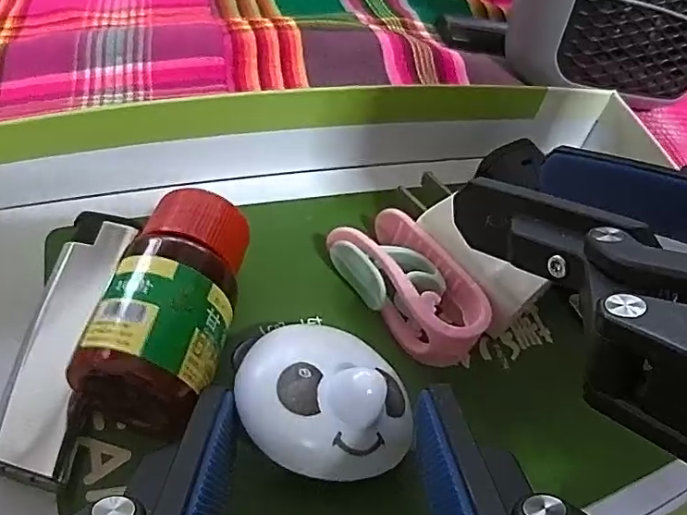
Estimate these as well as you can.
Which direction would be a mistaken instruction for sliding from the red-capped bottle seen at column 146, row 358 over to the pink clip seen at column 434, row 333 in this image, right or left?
left
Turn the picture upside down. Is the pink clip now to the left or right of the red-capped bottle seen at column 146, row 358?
left
